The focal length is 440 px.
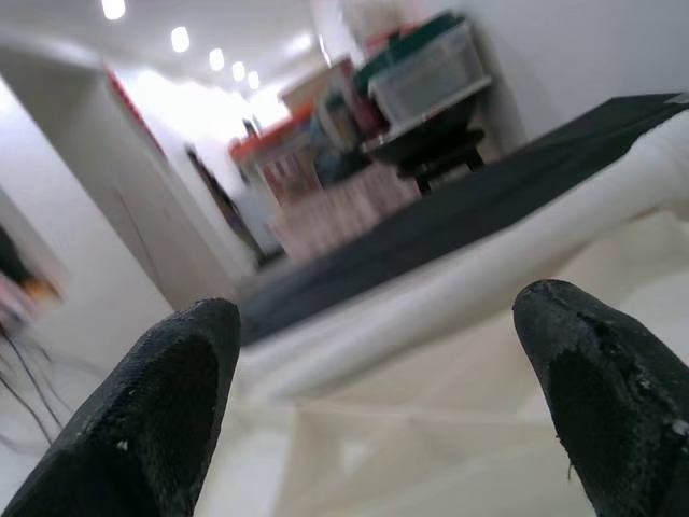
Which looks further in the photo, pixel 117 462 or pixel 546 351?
pixel 546 351

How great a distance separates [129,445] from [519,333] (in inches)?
3.06

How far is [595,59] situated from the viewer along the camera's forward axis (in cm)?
82.3

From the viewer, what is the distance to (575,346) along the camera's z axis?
0.07 meters

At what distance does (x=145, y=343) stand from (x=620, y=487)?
0.08m

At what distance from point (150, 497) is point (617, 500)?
7.0 centimetres

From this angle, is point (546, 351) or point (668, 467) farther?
point (546, 351)

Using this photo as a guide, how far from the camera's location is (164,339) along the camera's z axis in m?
0.07

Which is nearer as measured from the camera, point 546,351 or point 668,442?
point 668,442

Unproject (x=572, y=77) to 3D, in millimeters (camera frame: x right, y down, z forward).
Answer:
(451, -346, 851)

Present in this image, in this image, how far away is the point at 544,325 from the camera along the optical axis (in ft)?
0.28

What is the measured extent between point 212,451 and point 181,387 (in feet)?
0.06

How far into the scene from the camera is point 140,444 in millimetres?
61

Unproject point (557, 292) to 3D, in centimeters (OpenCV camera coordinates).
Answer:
(4.3, 0.8, 8.8)

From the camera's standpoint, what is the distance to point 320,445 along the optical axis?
29.1 cm

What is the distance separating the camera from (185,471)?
0.07 metres

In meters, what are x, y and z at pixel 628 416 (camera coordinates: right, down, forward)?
(0.041, 0.023, 0.063)

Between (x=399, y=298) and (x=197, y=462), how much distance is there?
21.6 centimetres

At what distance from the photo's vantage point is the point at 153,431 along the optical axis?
0.209 ft

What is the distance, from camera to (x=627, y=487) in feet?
0.21

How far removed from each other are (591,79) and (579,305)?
936 millimetres
